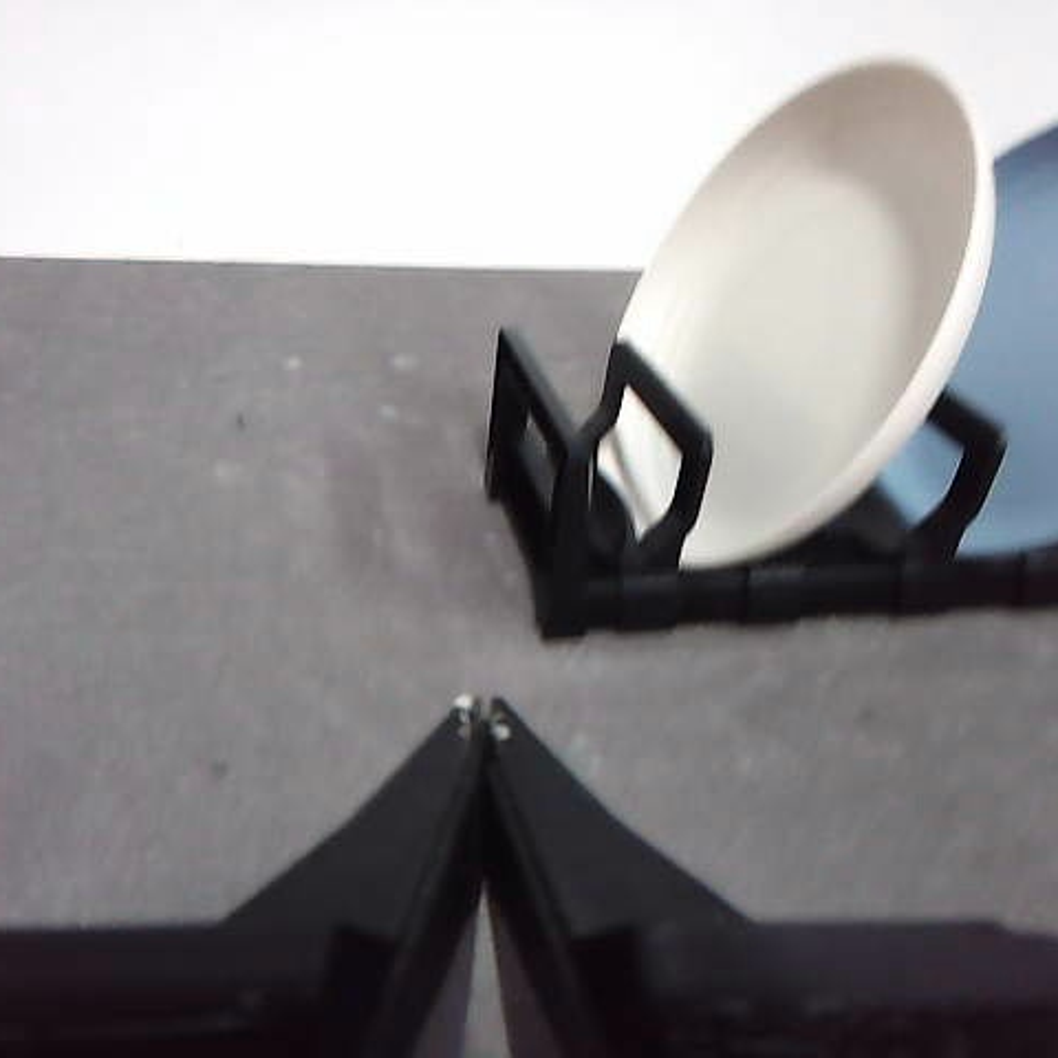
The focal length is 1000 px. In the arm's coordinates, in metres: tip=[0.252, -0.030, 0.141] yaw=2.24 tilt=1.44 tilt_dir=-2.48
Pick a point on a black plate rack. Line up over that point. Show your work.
Black plate rack: at (600, 574)
Spot straight below the gripper: below the picture
Offset right in the picture ≈ 0.053 m
Offset up in the picture ≈ 0.223 m
Picture right, in the arm's axes = (cos(yaw), sin(yaw)) = (cos(2.24), sin(2.24)) = (-0.620, 0.784)
Picture up, in the arm's axes = (-sin(yaw), cos(yaw)) = (-0.784, -0.620)
Move = offset right × picture right + offset up × picture up = 0.053 × (-0.620, 0.784) + 0.223 × (-0.784, -0.620) = (-0.208, -0.097) m
Target = tip + move = (0.252, -0.030) + (-0.208, -0.097) = (0.044, -0.127) m
Length of the move = √((-0.208)² + (-0.097)²) = 0.230 m
Lined up before moving (within 0.02 m)? 0.230 ≥ 0.02, so no
